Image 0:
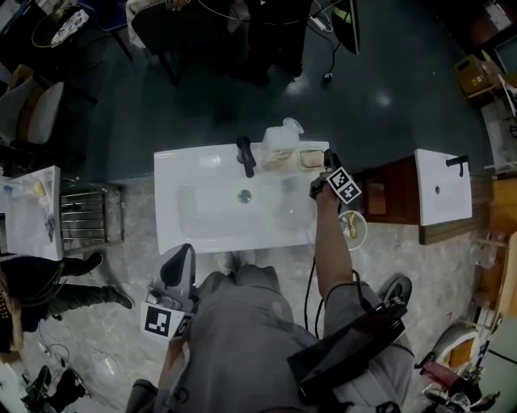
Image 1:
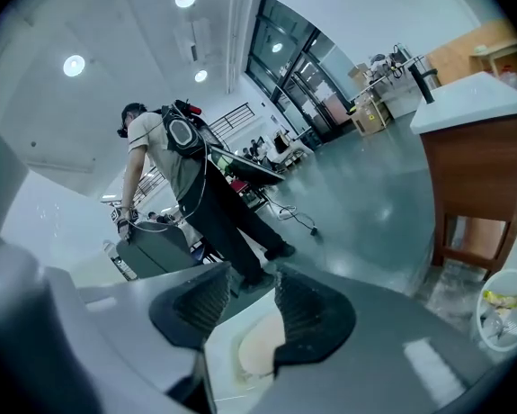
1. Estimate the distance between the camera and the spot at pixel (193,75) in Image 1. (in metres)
Somewhere near 3.82 m.
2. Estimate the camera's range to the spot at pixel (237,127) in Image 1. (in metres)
Maybe 5.53 m.
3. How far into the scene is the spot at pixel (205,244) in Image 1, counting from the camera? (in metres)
1.10 m.
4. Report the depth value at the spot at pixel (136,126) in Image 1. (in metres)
About 0.50 m.
